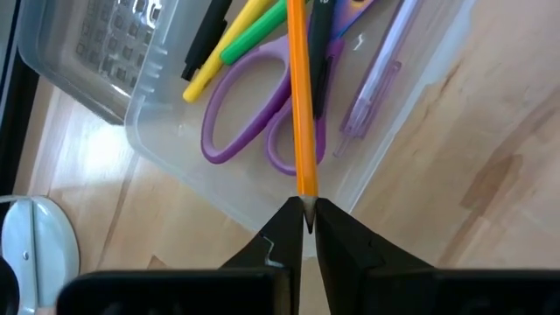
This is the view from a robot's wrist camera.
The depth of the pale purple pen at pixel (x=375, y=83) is 14 centimetres.
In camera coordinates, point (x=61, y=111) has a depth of 25 centimetres.
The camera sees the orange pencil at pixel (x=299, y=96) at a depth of 11 centimetres.
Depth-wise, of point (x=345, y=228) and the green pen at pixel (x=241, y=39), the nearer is point (x=345, y=228).
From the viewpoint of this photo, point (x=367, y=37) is 15 centimetres away.
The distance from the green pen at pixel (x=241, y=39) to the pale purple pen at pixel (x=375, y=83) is 8 centimetres.
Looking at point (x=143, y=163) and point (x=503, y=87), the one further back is point (x=143, y=163).
